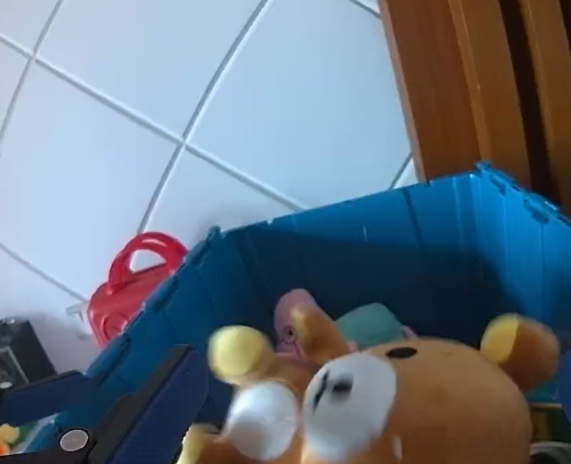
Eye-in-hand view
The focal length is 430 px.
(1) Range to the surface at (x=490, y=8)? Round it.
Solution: 61 cm.
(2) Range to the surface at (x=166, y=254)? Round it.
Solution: 73 cm.
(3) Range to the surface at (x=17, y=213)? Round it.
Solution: 85 cm.
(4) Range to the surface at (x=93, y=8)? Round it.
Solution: 74 cm.
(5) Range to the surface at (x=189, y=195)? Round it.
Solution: 85 cm.
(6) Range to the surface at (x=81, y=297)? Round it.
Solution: 91 cm.
